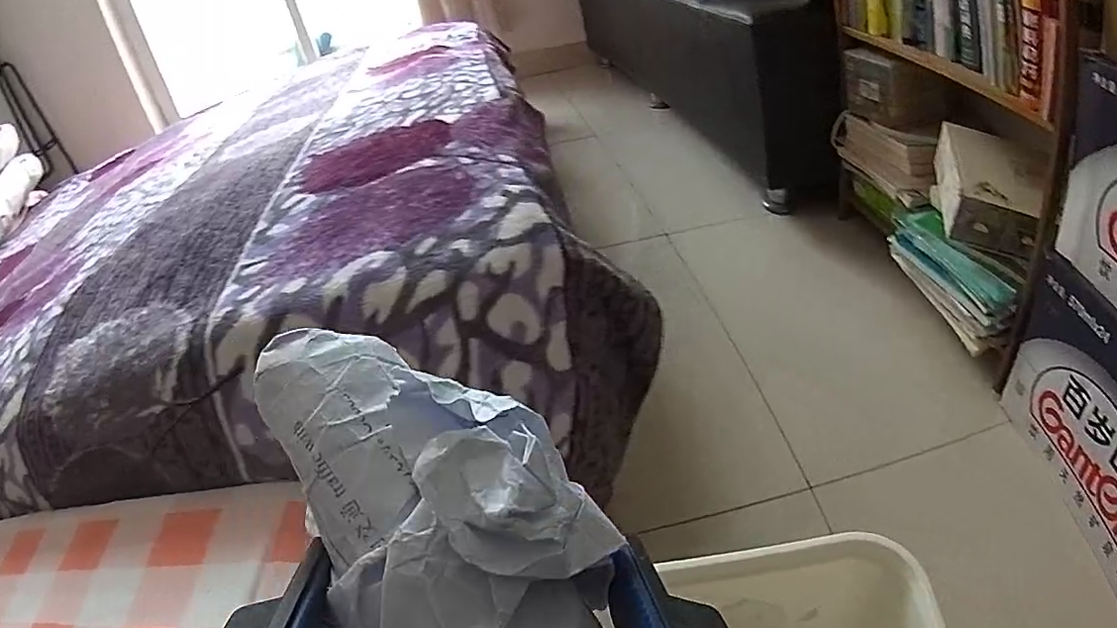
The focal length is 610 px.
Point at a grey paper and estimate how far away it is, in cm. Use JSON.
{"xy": [465, 544], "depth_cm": 9.4}
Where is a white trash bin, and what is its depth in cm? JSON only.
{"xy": [856, 620], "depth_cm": 31.1}
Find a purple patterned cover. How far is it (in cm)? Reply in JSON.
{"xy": [382, 195], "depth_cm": 54.7}
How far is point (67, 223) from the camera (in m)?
1.09
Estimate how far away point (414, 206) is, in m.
0.51
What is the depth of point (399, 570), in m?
0.10
